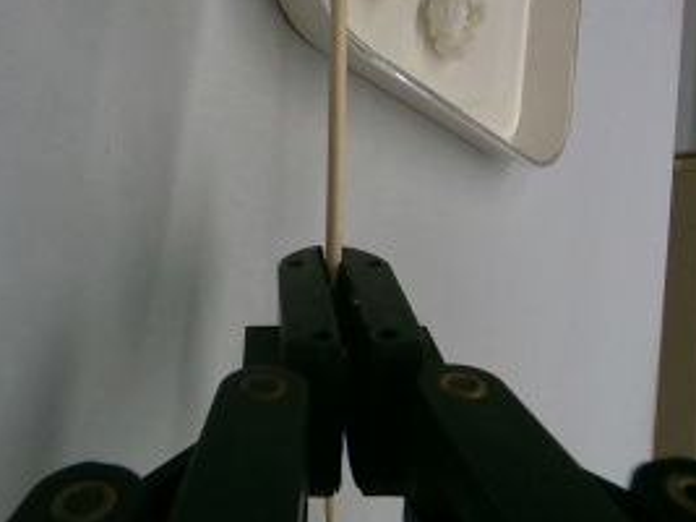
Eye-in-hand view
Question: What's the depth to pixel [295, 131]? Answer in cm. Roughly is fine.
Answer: Pixel [295, 131] sits about 14 cm away.

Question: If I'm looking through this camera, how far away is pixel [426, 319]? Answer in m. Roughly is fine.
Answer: Close to 0.19 m.

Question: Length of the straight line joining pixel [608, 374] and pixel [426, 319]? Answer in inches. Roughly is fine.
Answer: 7 in or so.

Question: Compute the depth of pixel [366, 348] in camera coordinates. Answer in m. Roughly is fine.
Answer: The camera is 0.07 m from pixel [366, 348].

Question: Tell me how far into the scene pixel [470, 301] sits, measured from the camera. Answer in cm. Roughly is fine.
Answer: Approximately 21 cm.

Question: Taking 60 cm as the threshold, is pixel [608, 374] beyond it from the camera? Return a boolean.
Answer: False

